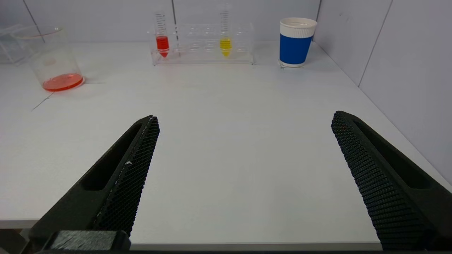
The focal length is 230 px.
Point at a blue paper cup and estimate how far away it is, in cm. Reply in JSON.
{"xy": [297, 27], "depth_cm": 45.4}
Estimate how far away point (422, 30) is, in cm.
29.7
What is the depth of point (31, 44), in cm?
37.7
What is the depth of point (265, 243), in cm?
20.9
